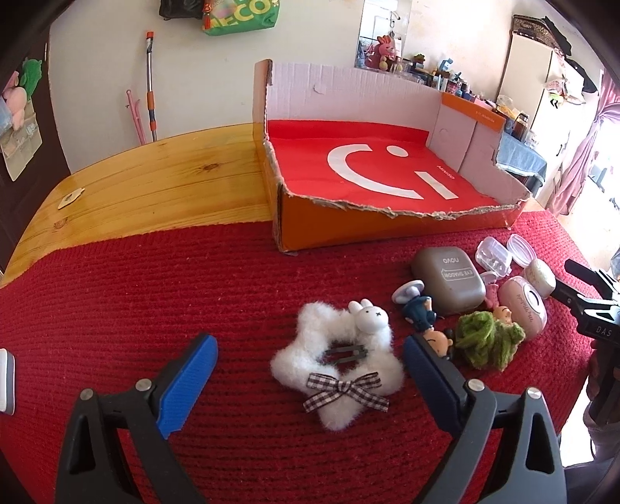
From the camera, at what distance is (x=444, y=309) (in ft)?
0.40

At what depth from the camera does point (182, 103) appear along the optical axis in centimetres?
84.9

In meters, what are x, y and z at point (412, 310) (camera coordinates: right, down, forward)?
(0.056, 0.023, 0.120)

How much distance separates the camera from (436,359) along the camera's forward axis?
0.08m

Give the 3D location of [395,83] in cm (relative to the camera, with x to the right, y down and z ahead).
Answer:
(11.9, -26.0, 24.2)

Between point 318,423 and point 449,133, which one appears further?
point 449,133

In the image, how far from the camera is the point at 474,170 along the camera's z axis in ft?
0.82

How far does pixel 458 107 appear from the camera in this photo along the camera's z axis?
0.23 meters

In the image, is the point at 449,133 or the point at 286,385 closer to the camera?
the point at 286,385

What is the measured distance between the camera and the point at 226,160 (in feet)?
0.81

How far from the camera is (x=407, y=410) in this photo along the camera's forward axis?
0.317ft

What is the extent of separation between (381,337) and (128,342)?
0.458ft

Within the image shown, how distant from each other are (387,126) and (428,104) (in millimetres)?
83

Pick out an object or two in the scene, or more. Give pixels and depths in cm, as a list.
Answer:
- checked bow (345, 389): 8.9 cm
- wooden table (155, 186): 21.1 cm
- small white rabbit (366, 315): 10.7 cm
- red knitted mat (155, 309): 11.9 cm

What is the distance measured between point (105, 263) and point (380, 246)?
21.3cm

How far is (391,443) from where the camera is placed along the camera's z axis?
0.282 ft

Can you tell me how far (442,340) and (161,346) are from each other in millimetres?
148

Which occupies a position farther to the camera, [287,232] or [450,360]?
[287,232]
